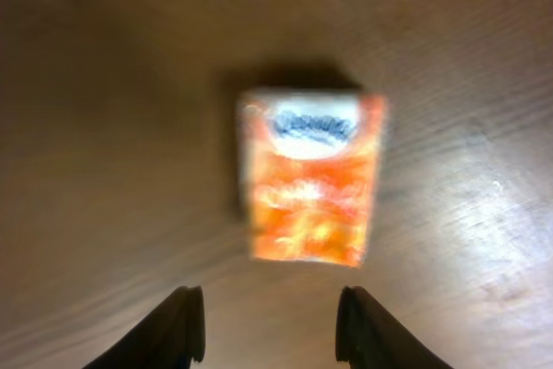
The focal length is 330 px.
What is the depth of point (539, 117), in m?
0.15
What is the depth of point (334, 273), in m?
0.18
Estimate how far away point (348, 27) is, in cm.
13.7
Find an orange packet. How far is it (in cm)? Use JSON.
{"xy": [310, 131], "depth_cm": 12.9}
